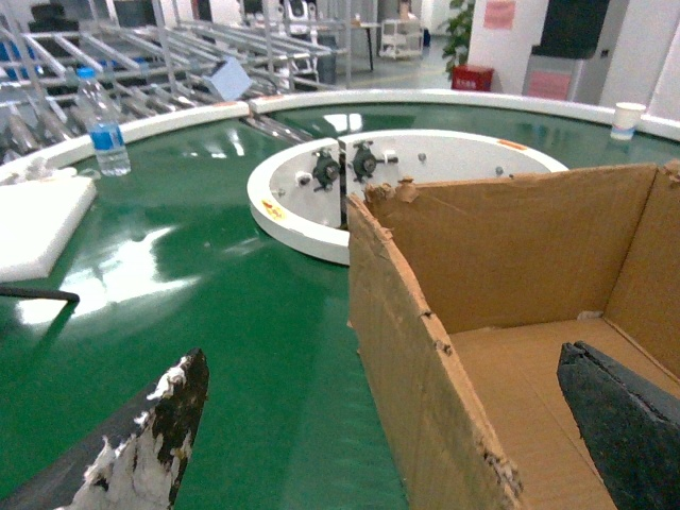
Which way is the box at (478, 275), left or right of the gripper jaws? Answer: right
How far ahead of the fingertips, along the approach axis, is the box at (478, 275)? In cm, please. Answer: 30.9
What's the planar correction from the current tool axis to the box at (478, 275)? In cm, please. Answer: 12.9 to the right, 17.1 down
